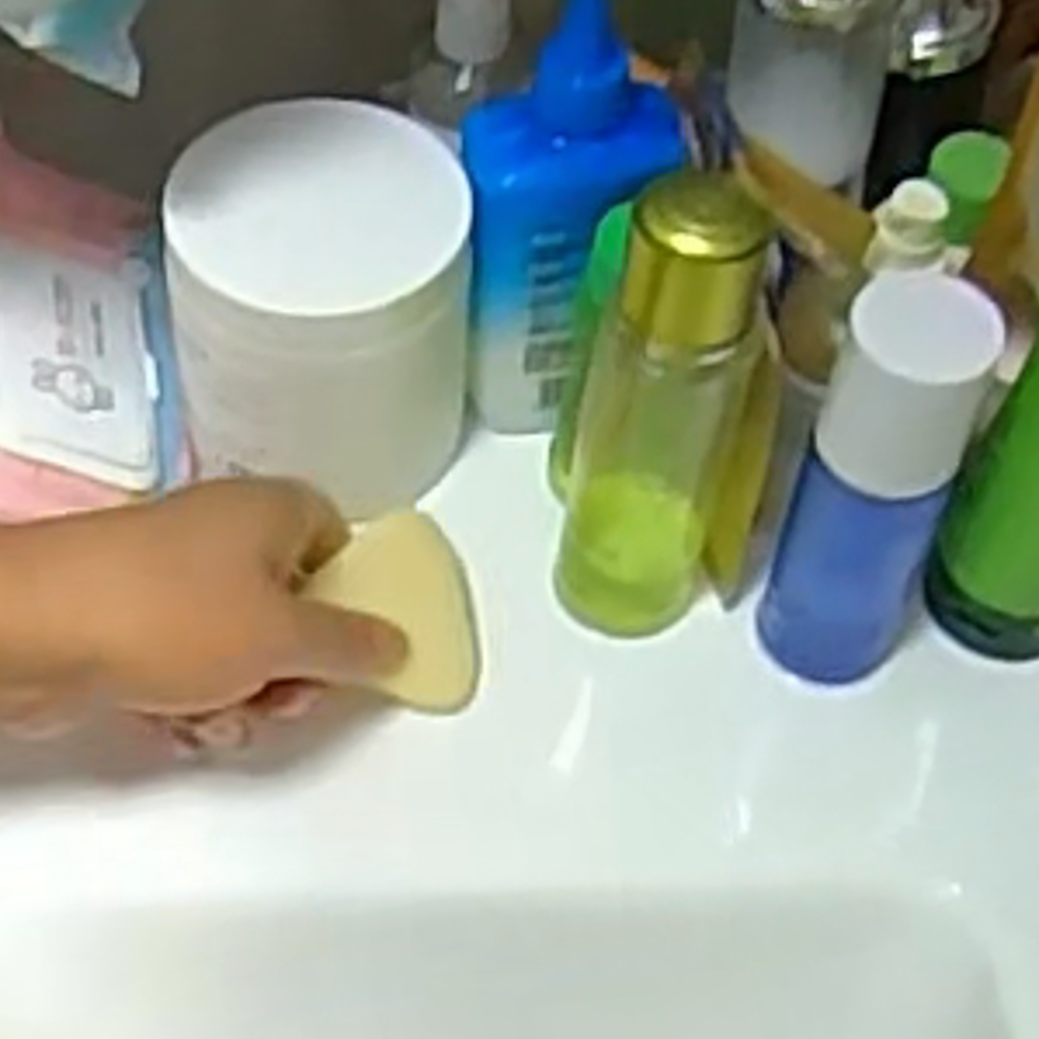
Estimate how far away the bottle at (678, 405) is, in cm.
55.2
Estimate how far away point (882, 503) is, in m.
0.533
